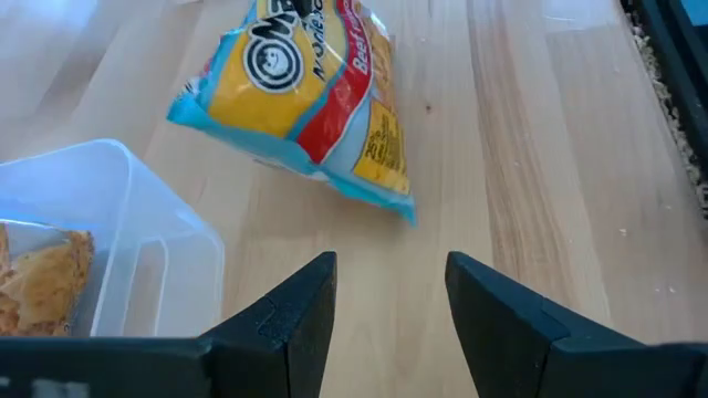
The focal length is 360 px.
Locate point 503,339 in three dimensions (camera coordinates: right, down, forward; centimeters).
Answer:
(3.0, 2.8, 7.2)

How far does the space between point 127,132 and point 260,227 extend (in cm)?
15.5

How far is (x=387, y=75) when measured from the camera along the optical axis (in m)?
0.199

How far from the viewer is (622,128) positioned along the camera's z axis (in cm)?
19.4

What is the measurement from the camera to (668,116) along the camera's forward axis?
0.193 meters

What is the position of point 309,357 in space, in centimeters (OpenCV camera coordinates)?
(-1.0, 3.1, 7.3)

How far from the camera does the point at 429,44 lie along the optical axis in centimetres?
25.2

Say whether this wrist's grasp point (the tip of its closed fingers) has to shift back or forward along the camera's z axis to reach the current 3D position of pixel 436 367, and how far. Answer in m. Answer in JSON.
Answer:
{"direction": "forward", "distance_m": 0.051}

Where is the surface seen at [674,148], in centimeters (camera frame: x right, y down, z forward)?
(16.4, -2.8, 18.3)

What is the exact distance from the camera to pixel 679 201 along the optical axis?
17.1 centimetres

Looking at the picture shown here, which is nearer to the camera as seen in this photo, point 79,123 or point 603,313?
point 603,313

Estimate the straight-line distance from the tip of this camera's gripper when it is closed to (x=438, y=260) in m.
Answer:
0.080

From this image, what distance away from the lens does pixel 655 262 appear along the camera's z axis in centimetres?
16.1

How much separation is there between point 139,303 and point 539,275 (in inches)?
8.60

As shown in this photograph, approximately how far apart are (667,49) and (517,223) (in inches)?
5.67

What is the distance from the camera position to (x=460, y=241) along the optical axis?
18.5 centimetres

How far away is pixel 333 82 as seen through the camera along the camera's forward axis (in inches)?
6.12

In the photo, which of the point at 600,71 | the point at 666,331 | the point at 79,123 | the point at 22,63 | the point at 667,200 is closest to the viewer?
the point at 666,331

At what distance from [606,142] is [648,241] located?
0.058 metres

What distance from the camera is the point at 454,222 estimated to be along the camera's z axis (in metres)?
0.190

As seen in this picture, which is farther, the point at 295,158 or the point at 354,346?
the point at 354,346

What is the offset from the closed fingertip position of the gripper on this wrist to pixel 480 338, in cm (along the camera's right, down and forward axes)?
(1.8, 1.2, -2.7)

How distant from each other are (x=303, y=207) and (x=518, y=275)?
0.398 feet

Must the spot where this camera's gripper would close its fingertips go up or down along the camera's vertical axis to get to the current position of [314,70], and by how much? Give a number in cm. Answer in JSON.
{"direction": "up", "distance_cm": 7.4}

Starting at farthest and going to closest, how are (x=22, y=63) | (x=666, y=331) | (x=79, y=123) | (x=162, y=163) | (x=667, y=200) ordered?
(x=22, y=63) → (x=79, y=123) → (x=162, y=163) → (x=667, y=200) → (x=666, y=331)

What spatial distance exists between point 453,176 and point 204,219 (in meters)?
0.154
